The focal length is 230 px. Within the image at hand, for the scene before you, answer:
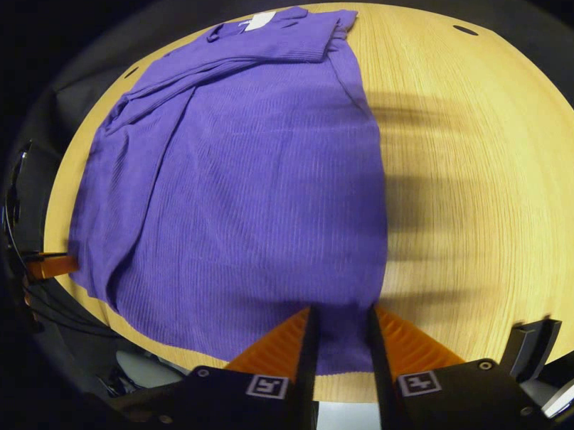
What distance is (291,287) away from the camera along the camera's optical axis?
5.22 inches

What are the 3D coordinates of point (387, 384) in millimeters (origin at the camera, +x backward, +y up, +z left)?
(-60, -77, -35)

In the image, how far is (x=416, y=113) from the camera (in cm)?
14.5

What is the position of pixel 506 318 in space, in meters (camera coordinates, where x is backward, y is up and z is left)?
(-0.088, -0.084, -0.151)

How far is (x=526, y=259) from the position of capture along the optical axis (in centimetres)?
9.3

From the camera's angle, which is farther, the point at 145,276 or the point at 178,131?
the point at 178,131

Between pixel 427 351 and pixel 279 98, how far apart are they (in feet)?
0.72

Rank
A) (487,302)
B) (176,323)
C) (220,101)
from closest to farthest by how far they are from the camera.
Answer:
(487,302)
(176,323)
(220,101)

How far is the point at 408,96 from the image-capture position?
15.1 centimetres

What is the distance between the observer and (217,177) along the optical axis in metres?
0.17

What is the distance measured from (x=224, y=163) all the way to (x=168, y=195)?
0.195 ft

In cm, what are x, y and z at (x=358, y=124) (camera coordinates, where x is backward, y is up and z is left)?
(-14.8, 7.6, -4.9)

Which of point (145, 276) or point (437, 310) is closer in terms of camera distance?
point (437, 310)

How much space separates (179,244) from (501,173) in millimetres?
258

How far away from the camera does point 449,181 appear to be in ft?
0.41

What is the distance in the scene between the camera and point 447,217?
120 mm

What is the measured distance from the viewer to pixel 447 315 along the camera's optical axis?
0.343 feet

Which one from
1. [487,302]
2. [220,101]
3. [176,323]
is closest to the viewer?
[487,302]

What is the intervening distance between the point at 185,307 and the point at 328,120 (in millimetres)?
192

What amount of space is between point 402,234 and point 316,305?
0.07 meters

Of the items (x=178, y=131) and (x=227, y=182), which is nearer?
(x=227, y=182)

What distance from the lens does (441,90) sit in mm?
146

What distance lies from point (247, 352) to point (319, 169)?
129 mm
